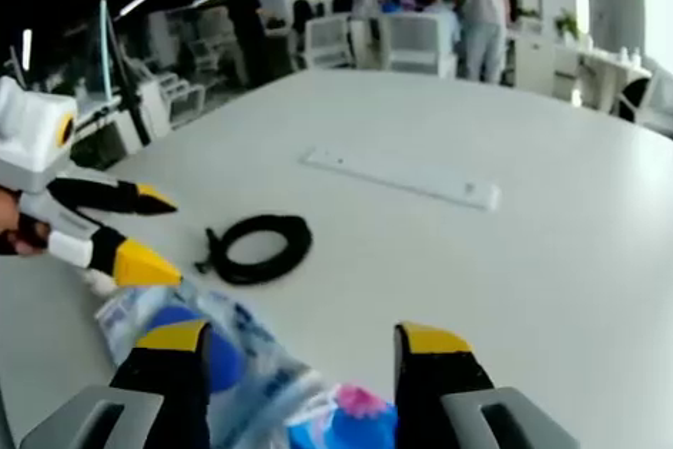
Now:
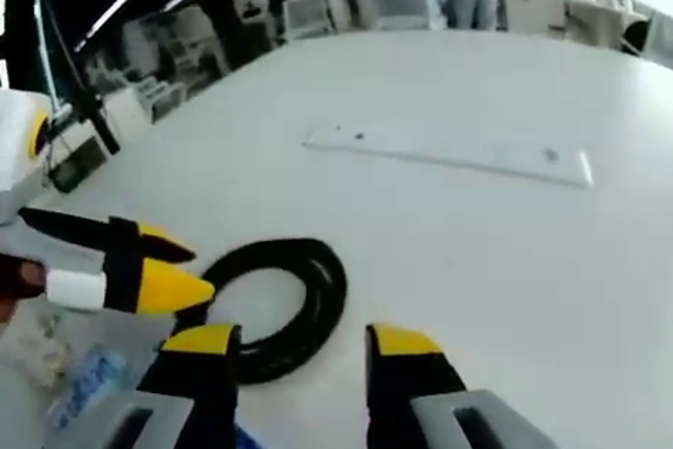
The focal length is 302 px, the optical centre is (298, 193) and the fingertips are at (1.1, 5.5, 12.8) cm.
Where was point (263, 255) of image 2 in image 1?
[262, 223]
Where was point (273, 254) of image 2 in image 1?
[265, 223]
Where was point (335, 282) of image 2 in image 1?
[304, 240]
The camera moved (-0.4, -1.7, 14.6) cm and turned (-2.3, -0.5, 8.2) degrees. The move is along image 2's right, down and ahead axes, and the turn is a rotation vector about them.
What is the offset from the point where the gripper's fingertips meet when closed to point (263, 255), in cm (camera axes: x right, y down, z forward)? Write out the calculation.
Match in image 1: (262, 223)
Lens distortion: small
Without the rotation = (262, 223) rotated by (2.3, 0.5, -8.2) degrees = (269, 215)
Parallax in y = 215 − 255 = -40 px
Pixels from centre = 215 − 193 = 22 px
Depth = (focal length × move down − pixels from centre × move ahead) / parallax = (302 × (-1.7) − 22 × 14.6) / (-40) = (-513.4 − 321.2) / (-40) = -834.6 / (-40) = 20.9 cm
Right of the camera = (x − centre x) × depth / focal length = (263 − 298) × 20.9 / 302 = -2.4 cm
Down from the camera = (y − centre y) × depth / focal length = (255 − 193) × 20.9 / 302 = 4.3 cm
From the fingertips = (right, down, depth) − fingertips = (-2.4, 4.3, 20.9) − (1.1, 5.5, 12.8) = (-3.5, -1.2, 8.1) cm
Would the fingertips close on that exact spot? no
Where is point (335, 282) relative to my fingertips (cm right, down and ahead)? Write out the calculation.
Match in image 1: (304, 240)
Lens distortion: small
Without the rotation = (304, 240) rotated by (2.3, 0.5, -8.2) degrees = (312, 226)
Parallax in y = 226 − 282 = -56 px
Pixels from centre = 226 − 193 = 33 px
Depth = (focal length × move down − pixels from centre × move ahead) / parallax = (302 × (-1.7) − 33 × 14.6) / (-56) = (-513.4 − 481.8) / (-56) = -995.2 / (-56) = 17.8 cm
Right of the camera ≈ 2.3 cm
Down from the camera ≈ 5.5 cm
From the fingertips = (right, down, depth) − fingertips = (2.3, 5.5, 17.8) − (1.1, 5.5, 12.8) = (1.2, 0.0, 5.0) cm
Would the fingertips close on that exact spot? no
